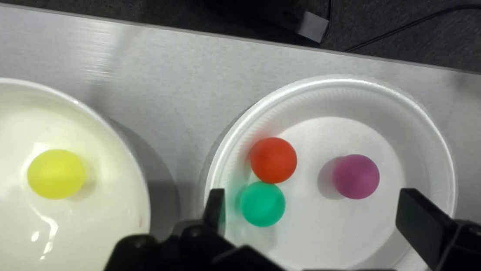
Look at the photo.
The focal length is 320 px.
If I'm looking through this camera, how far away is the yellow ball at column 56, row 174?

25.2 centimeters

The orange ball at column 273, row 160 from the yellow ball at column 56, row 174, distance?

17.4 centimeters

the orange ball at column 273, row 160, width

4.2 centimeters

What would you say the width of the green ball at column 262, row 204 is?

4.3 centimeters

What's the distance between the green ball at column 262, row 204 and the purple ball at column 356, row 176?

8.4 centimeters

